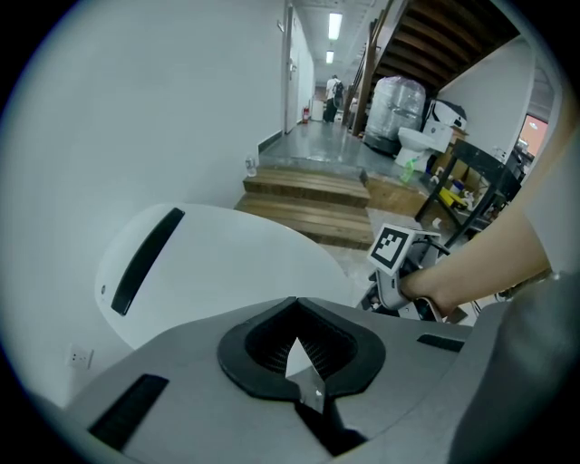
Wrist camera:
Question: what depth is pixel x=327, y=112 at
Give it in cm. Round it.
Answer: 316

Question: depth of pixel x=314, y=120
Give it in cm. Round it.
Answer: 335

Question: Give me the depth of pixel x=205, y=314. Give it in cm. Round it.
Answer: 19

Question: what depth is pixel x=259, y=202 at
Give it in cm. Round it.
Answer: 101

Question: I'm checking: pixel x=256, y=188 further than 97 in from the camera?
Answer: nope

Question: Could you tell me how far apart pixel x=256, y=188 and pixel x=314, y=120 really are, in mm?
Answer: 3829

